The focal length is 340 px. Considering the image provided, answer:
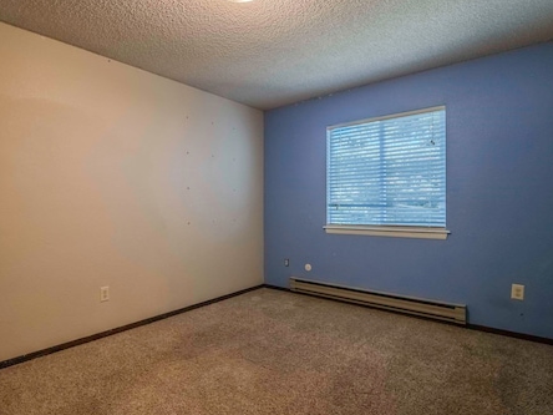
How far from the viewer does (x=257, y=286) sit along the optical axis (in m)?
4.34

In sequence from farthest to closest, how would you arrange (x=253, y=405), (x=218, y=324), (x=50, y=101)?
1. (x=218, y=324)
2. (x=50, y=101)
3. (x=253, y=405)

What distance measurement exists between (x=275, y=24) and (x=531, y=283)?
9.06 feet

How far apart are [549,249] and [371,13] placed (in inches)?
87.0

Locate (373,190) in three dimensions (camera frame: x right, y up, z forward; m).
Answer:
(0.97, 0.18, 3.69)

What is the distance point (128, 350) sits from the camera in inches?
92.7

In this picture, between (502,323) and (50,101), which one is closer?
(50,101)

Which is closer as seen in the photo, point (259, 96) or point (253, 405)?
point (253, 405)

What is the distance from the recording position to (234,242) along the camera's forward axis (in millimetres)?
3994

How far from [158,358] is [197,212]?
158 cm

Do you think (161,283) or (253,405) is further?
(161,283)

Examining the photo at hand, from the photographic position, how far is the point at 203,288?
11.7 feet

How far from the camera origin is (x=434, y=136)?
3.34 metres

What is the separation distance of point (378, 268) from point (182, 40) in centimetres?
281

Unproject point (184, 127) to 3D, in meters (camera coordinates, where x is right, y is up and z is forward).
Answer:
(-0.95, 0.81, 3.35)

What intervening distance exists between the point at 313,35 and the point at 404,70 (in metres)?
1.20

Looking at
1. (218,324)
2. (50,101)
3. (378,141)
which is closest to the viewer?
(50,101)

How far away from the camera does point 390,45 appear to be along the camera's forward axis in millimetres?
2798

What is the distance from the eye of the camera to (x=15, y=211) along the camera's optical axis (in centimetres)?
210

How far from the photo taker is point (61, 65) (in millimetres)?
2353

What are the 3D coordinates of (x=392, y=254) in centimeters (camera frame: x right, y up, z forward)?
(112, -47, 356)

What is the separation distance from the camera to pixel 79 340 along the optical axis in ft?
8.00

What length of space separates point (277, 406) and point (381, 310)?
6.57ft
